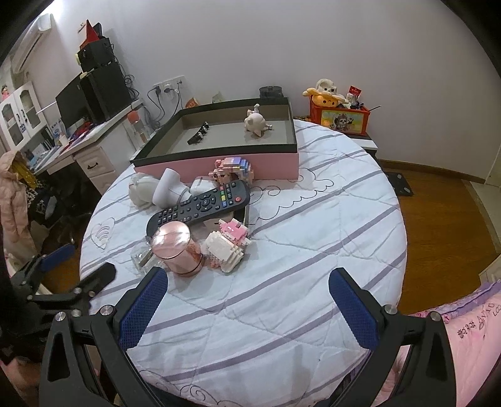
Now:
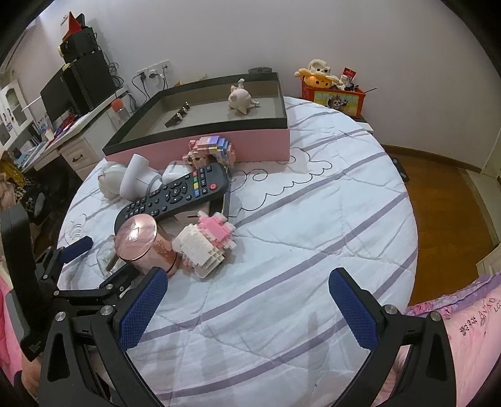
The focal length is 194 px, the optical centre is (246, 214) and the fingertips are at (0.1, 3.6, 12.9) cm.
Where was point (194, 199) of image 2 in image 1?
[222, 209]
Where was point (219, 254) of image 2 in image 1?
[239, 252]
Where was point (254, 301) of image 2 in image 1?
[269, 289]
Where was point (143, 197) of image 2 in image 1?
[174, 205]
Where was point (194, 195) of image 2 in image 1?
[222, 205]
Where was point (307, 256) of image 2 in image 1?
[311, 255]
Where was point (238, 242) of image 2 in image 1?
[256, 244]
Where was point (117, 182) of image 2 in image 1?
[149, 191]
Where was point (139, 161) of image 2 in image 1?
[171, 174]
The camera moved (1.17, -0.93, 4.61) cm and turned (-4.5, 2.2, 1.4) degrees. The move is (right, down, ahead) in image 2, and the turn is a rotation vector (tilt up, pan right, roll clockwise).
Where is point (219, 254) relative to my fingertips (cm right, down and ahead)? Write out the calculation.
Same point in image 1: (239, 252)
Lens distortion: small
Corrected for the turn = (239, 252) rotated by (4.5, -2.2, -1.4) degrees = (232, 237)
Shift in y = 237 - 254 = -17 px
Pixels from centre = 237 - 214 = 23 px
Depth = (focal length · move down - pixels from centre · move ahead) / shift = (194 · (-0.93) - 23 · 4.61) / (-17) = (-180.42 - 106.03) / (-17) = -286.45 / (-17) = 16.8 cm
Right of the camera ≈ -2.5 cm
Down from the camera ≈ 3.5 cm
From the fingertips = (right, down, depth) - fingertips = (-2.5, 3.5, 16.8) - (0.1, 3.6, 12.9) = (-2.6, -0.1, 3.9) cm
Between the fingers? no
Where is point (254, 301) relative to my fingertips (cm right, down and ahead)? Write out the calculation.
Same point in image 1: (269, 289)
Lens distortion: small
Corrected for the turn = (269, 289) rotated by (4.5, -2.2, -1.4) degrees = (263, 271)
Shift in y = 271 - 301 = -30 px
Pixels from centre = 271 - 214 = 57 px
Depth = (focal length · move down - pixels from centre · move ahead) / shift = (194 · (-0.93) - 57 · 4.61) / (-30) = (-180.42 - 262.77) / (-30) = -443.19 / (-30) = 14.8 cm
Right of the camera ≈ 0.6 cm
Down from the camera ≈ 7.2 cm
From the fingertips = (right, down, depth) - fingertips = (0.6, 7.2, 14.8) - (0.1, 3.6, 12.9) = (0.5, 3.6, 1.9) cm
Between the fingers? no
